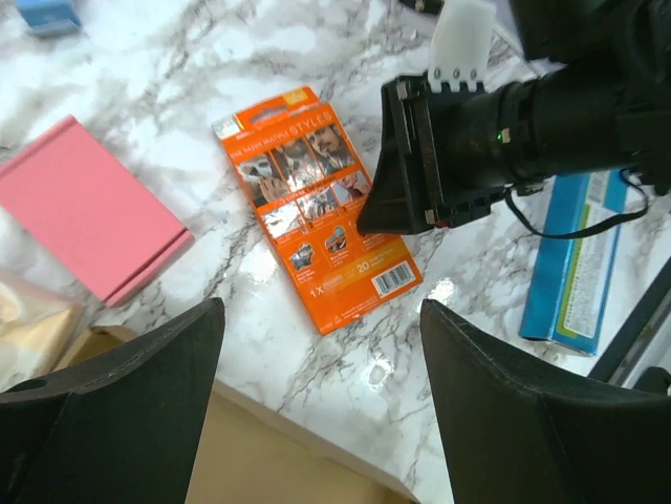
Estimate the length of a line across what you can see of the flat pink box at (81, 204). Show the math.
Actual size ≈ 13.3 cm
Opposite edges: (23, 149), (156, 276)
Apparent size = √((156 − 23)² + (276 − 149)²) = 184 px
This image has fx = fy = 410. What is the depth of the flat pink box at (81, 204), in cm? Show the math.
Depth = focal length × actual size / apparent size = 410 × 13.3 / 184 = 29.6 cm
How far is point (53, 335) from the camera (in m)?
0.27
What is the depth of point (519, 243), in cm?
39.8
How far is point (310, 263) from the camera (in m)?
0.33
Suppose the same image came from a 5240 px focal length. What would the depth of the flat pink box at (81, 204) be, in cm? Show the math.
Depth = focal length × actual size / apparent size = 5240 × 13.3 / 184 = 378.8 cm
